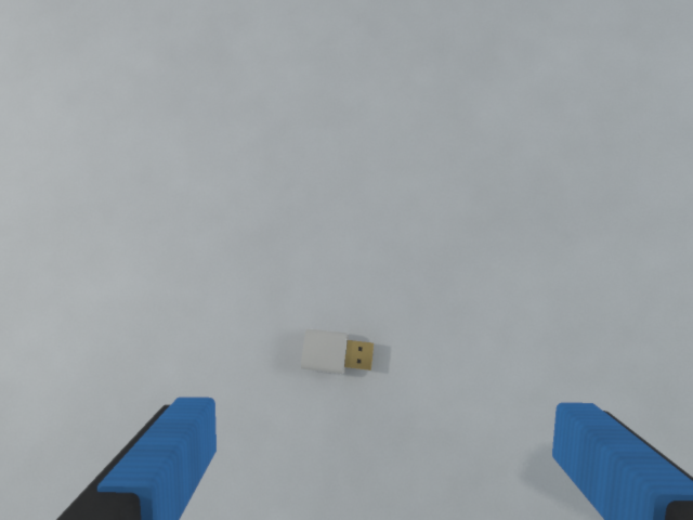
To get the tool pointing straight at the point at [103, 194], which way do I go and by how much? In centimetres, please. Move 14 cm to the left and 6 cm up.
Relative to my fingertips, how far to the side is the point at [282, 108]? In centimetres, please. From here, 5 cm to the left.
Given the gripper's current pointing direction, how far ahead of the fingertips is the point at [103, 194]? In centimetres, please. 13 cm more.
